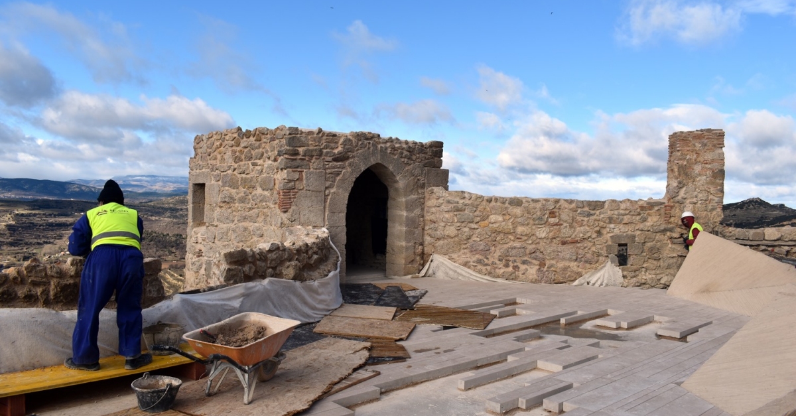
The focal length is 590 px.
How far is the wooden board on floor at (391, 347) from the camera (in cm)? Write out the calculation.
Edges: (369, 353), (410, 355)
Physical span ~ 36.0 cm
Apparent span = sqrt((410 - 369)**2 + (355 - 353)**2) = 41 px
Depth = focal length * physical span / apparent span = 590 * 36.0 / 41 = 518.0 cm
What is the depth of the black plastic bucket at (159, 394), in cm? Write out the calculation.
Edges: (131, 383), (182, 383)
Physical span ~ 30.8 cm
Apparent span = 182 - 131 = 51 px
Depth = focal length * physical span / apparent span = 590 * 30.8 / 51 = 356.3 cm
